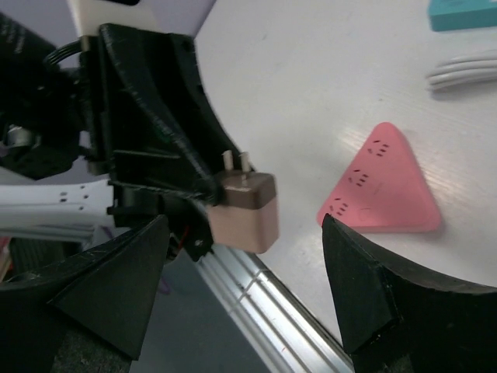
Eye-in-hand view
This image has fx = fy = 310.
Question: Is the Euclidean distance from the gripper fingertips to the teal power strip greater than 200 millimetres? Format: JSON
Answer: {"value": true}

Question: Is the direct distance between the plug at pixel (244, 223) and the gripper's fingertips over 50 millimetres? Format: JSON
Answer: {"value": false}

